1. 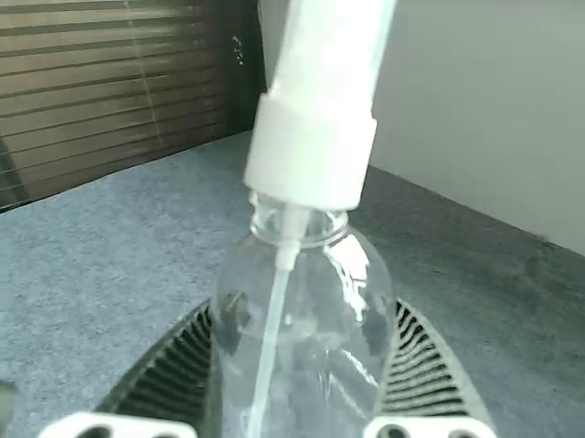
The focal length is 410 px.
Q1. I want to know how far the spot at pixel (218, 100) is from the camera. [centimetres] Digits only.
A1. 66.8

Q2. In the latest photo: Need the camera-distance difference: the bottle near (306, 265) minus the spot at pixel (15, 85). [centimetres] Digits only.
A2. -39.4

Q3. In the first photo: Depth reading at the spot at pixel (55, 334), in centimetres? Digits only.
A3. 34.1

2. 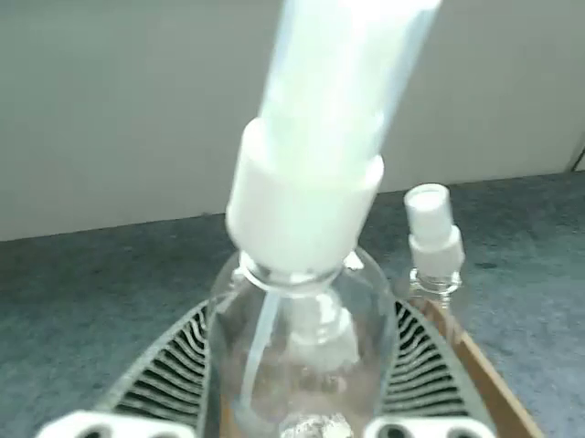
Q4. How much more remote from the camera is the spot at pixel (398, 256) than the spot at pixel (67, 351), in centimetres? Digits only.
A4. 6.8

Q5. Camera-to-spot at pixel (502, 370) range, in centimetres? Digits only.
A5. 27.4

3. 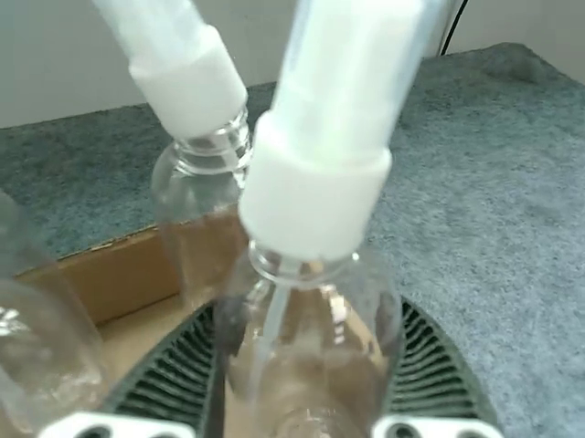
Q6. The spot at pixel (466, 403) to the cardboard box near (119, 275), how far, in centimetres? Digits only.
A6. 14.1

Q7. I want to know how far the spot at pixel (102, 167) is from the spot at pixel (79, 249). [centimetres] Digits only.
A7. 7.5

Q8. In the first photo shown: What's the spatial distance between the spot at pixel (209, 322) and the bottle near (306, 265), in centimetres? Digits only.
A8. 3.4

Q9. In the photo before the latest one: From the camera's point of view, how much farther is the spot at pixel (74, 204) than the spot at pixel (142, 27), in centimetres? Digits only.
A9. 8.0

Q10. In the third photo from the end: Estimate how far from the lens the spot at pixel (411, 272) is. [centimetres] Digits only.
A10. 38.5

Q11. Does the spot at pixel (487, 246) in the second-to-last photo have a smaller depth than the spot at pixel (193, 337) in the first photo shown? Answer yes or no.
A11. No

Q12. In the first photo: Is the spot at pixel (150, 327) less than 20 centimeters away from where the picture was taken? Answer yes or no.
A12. No

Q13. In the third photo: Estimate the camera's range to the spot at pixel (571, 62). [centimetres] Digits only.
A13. 47.1

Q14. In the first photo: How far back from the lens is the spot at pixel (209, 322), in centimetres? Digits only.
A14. 10.7

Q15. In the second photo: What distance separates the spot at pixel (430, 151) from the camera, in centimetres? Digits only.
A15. 43.1

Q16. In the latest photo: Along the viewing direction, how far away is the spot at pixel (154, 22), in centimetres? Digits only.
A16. 8.3

